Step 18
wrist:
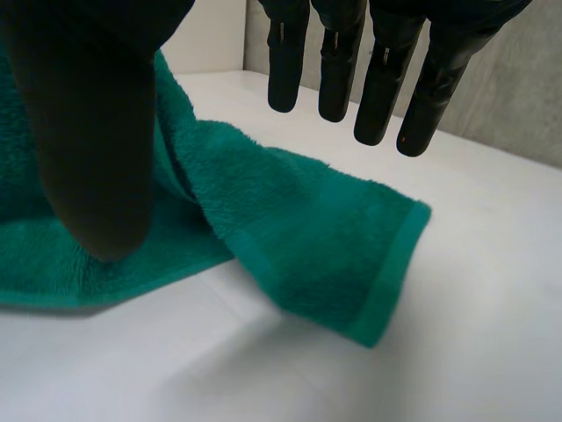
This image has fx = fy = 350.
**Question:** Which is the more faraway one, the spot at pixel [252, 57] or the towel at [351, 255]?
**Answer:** The spot at pixel [252, 57]

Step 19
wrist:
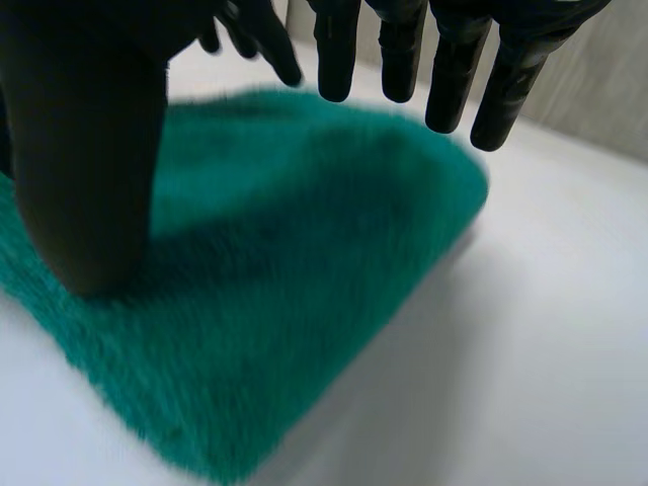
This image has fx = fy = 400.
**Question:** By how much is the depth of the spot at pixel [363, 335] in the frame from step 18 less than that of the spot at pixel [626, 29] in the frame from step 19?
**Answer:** 28.1 cm

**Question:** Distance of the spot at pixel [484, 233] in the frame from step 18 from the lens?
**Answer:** Approximately 32.2 cm

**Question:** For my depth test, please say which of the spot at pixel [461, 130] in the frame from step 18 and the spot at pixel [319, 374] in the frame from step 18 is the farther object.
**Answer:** The spot at pixel [461, 130] in the frame from step 18

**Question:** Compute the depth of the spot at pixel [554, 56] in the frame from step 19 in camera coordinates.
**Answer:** Approximately 54.6 cm

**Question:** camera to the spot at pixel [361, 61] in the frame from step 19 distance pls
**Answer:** Approximately 76.4 cm

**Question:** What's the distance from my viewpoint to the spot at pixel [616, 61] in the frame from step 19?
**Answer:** Approximately 50.2 cm

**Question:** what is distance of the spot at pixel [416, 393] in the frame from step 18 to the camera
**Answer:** Approximately 17.9 cm

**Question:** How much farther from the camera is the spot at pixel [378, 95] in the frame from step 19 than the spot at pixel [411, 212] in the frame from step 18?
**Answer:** 24.8 cm

